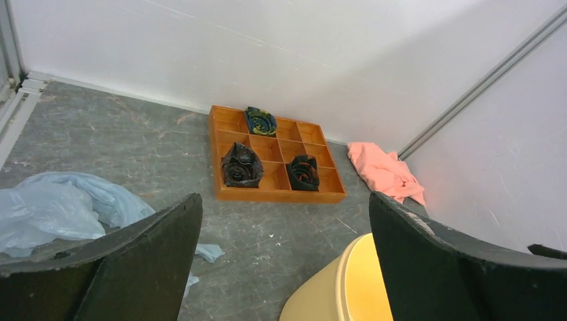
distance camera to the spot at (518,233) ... 30.5 inches.
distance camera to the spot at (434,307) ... 3.2 inches.
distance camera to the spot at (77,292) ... 2.4 inches.
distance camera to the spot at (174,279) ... 4.4 inches.
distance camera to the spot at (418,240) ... 3.6 inches.
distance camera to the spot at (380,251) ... 5.1 inches.
